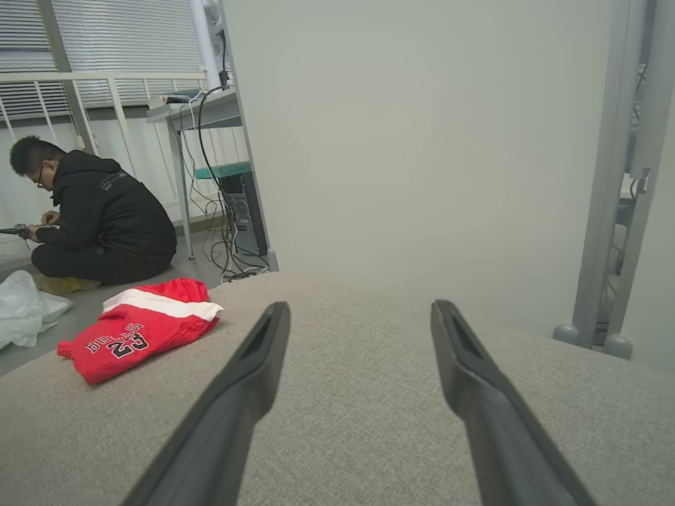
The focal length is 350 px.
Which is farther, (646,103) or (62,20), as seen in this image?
(62,20)

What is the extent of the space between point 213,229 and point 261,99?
1.62 metres

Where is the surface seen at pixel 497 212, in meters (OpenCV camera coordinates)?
(0.284, -0.072, 0.613)

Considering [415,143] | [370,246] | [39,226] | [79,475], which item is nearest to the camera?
[79,475]

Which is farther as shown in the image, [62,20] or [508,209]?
[62,20]

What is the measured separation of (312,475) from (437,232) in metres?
0.59

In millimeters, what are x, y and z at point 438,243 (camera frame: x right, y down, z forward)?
(211, -20, 727)

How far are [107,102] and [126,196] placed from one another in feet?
3.39

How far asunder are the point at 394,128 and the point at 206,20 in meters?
1.04

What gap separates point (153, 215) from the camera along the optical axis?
6.222 ft

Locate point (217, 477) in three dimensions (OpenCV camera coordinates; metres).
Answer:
(-0.021, 0.040, 0.059)

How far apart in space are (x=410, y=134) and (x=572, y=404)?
581 millimetres

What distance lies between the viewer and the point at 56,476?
0.25m

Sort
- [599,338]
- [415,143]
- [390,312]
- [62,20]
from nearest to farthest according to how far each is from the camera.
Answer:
[390,312], [599,338], [415,143], [62,20]

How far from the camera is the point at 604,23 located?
1.444ft

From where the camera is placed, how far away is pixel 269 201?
3.874 ft

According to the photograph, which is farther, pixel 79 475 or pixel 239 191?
pixel 239 191

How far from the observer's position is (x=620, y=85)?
44.7 centimetres

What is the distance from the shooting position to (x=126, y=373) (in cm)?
36.0

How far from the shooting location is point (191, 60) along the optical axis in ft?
8.53

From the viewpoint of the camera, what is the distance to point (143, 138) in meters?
2.62

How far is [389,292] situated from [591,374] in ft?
1.99

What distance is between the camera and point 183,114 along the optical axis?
1588 millimetres
